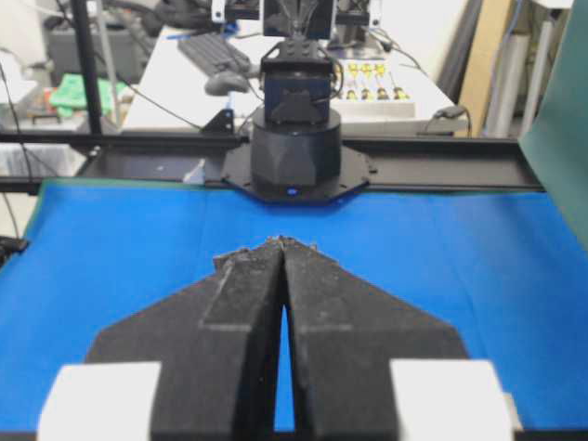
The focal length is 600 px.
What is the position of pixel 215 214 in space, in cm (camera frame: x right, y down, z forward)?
(-10.1, -0.7, 78.3)

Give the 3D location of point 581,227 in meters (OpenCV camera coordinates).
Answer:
(0.347, 0.009, 0.728)

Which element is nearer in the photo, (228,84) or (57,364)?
(57,364)

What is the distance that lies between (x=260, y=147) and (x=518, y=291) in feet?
1.226

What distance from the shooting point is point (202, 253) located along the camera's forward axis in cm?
70.3

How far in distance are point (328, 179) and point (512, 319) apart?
1.064ft

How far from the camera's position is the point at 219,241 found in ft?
2.382

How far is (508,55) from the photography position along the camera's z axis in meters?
2.021

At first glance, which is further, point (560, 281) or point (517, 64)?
point (517, 64)

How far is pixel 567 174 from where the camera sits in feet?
2.541

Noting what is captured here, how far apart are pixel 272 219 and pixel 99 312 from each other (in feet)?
0.844

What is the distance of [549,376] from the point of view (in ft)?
1.759

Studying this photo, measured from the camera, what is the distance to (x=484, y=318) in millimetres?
605

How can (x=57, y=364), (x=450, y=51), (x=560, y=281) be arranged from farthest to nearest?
(x=450, y=51) → (x=560, y=281) → (x=57, y=364)

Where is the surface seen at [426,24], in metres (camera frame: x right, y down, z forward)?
(0.500, -0.739, 2.288)

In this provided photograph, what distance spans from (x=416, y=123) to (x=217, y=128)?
1.289 ft

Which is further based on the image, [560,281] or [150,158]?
[150,158]

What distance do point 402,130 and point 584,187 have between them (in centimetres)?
47.3

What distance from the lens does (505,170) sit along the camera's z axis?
0.920 metres

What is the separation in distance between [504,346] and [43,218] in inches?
22.47

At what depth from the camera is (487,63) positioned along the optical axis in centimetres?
247.5

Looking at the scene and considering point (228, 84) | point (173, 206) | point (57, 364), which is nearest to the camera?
point (57, 364)

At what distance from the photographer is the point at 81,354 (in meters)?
0.551
